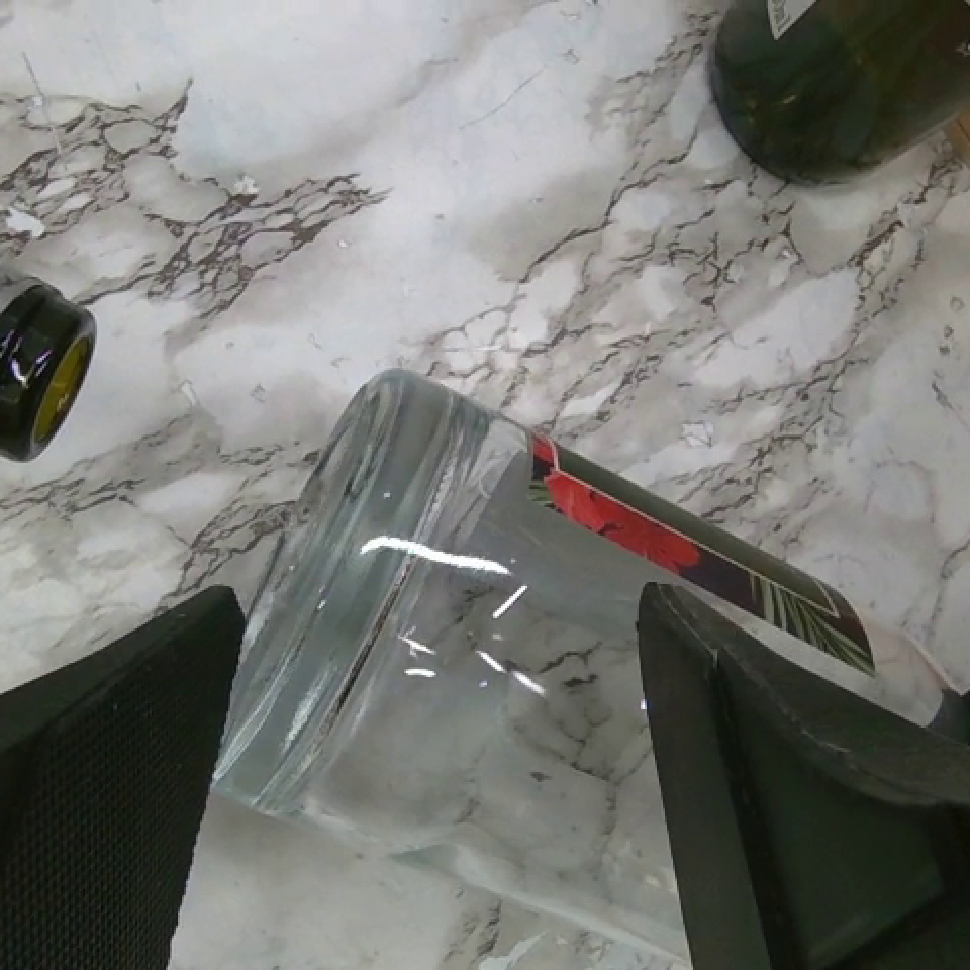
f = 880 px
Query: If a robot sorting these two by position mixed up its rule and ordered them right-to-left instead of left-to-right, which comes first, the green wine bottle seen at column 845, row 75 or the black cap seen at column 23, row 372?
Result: The green wine bottle
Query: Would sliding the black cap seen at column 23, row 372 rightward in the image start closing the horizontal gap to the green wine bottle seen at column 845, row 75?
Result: Yes
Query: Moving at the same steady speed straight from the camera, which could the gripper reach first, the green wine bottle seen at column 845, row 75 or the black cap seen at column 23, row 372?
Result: The black cap
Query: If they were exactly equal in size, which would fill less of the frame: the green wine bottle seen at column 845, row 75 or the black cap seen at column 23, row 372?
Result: The green wine bottle
